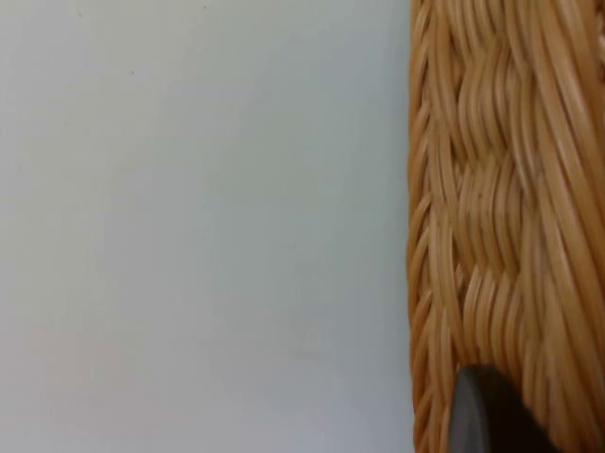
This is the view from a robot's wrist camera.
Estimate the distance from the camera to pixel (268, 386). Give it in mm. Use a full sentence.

From the viewpoint of this photo, pixel (268, 386) is 261 millimetres away.

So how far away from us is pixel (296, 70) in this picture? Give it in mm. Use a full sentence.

The camera sees pixel (296, 70) at a depth of 280 millimetres.

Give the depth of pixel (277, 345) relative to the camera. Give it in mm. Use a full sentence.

The picture puts pixel (277, 345) at a depth of 265 millimetres.

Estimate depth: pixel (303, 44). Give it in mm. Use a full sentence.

Pixel (303, 44) sits 283 millimetres from the camera.

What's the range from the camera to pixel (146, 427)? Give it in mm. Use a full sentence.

From the viewpoint of this photo, pixel (146, 427) is 234 millimetres away.

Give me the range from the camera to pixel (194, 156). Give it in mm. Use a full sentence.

The camera is separated from pixel (194, 156) by 251 millimetres.

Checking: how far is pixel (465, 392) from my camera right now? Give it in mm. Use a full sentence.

The distance from the camera to pixel (465, 392) comes out to 110 millimetres.

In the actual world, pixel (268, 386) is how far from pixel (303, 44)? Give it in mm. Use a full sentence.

Measured point to point, pixel (268, 386) and pixel (303, 44) are 163 millimetres apart.

